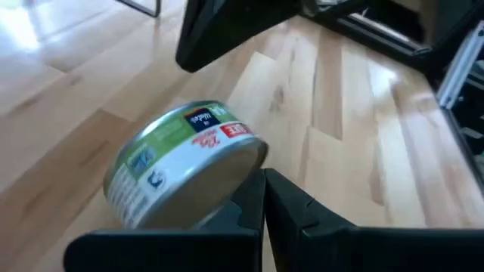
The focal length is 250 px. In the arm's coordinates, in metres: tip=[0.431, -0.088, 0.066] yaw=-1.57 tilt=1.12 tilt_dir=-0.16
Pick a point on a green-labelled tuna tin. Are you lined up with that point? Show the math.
Green-labelled tuna tin: pixel (182, 165)
Where the gripper would land, going straight down: (223, 239)
Error right in the image ≈ -0.037 m
Error up in the image ≈ -0.004 m
Image right, in the arm's axes = (cos(yaw), sin(yaw)) = (cos(-1.57), sin(-1.57)) = (0.001, -1.000)
Image up, in the arm's axes = (-sin(yaw), cos(yaw)) = (1.000, 0.001)
Move = error right × image right + error up × image up = -0.037 × (0.001, -1.000) + (-0.004) × (1.000, 0.001) = (-0.004, 0.037) m
Target = tip + move = (0.431, -0.088) + (-0.004, 0.037) = (0.427, -0.051) m
Distance to move = √((-0.004)² + 0.037²) = 0.037 m
Lined up (within 0.02 m)? 0.037 ≥ 0.02, so no
